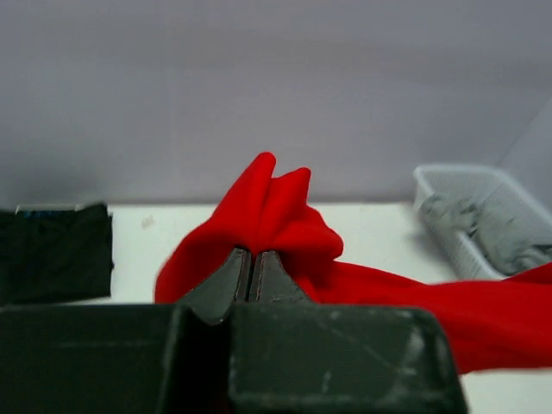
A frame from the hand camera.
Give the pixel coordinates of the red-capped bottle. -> can't see any red-capped bottle
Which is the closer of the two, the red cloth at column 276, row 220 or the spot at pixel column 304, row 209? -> the red cloth at column 276, row 220
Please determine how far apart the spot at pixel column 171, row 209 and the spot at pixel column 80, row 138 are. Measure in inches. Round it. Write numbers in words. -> nine inches
